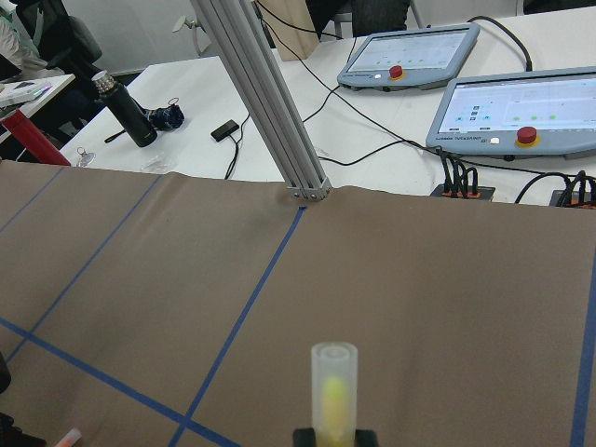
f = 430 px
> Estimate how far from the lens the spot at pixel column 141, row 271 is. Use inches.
29.5 inches
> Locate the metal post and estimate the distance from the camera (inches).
column 270, row 101, 22.5 inches
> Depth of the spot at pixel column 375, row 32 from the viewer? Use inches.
49.5 inches
